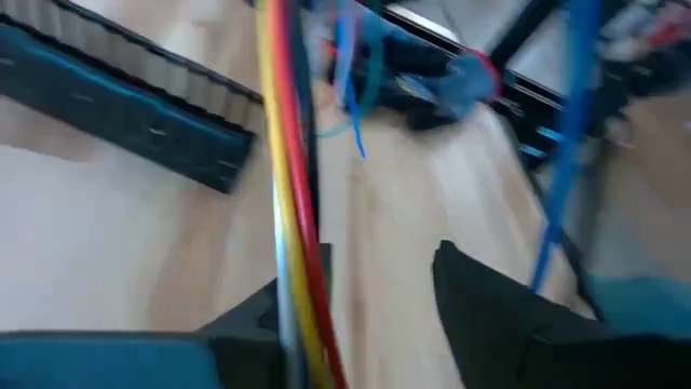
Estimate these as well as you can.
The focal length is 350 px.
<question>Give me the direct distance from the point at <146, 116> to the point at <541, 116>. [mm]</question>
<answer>Around 603 mm.</answer>
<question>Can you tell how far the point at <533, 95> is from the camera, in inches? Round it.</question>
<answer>I'd estimate 23 in.</answer>
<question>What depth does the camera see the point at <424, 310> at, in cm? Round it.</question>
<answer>Looks like 24 cm.</answer>
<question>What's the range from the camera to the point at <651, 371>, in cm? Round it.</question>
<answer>Its depth is about 4 cm.</answer>
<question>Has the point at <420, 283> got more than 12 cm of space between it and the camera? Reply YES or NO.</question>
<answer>YES.</answer>
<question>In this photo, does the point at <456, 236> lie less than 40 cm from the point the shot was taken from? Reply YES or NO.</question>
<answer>YES.</answer>
